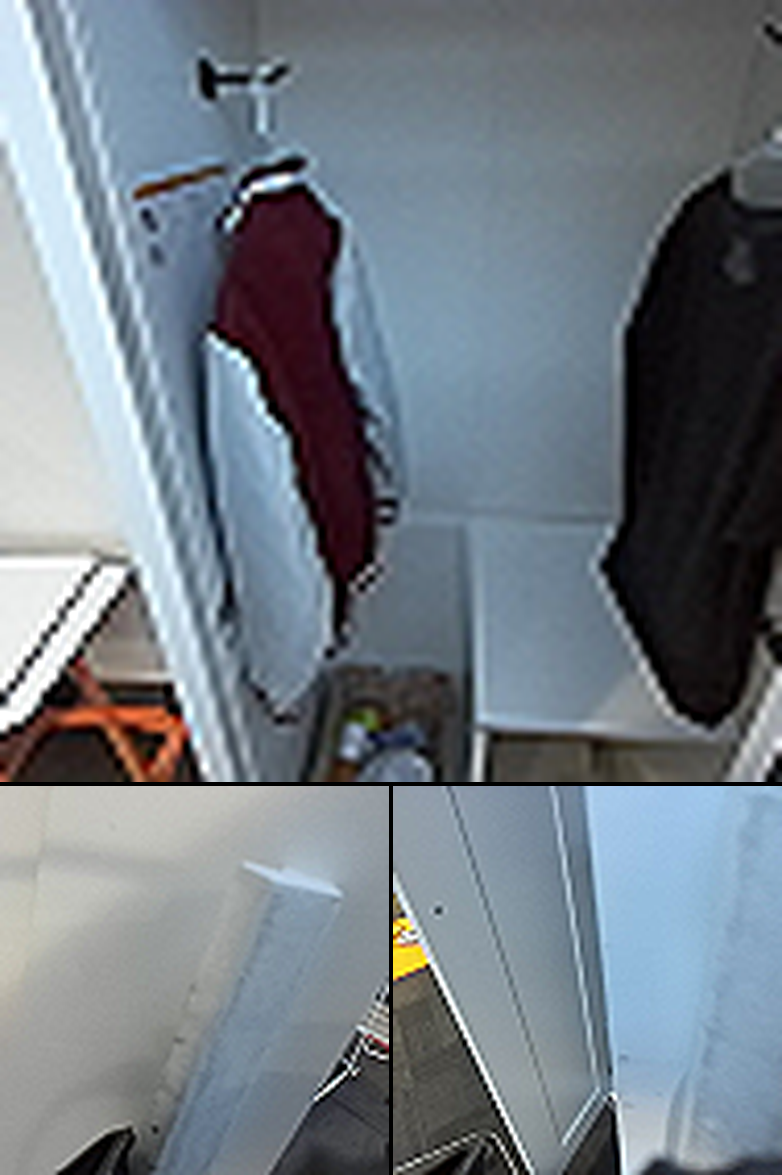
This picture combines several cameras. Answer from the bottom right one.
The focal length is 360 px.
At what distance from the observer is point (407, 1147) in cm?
113.0

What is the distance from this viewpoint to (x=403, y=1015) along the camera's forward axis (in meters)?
1.554

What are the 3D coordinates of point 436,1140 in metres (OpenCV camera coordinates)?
(-0.499, 0.528, 1.137)

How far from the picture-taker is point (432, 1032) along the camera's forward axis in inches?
57.63

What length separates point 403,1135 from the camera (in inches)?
45.74

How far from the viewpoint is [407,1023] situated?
1518 mm

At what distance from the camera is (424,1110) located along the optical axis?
121.8cm

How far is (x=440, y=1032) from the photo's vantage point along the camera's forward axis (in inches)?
57.38

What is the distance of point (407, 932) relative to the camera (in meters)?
1.924

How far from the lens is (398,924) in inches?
79.93
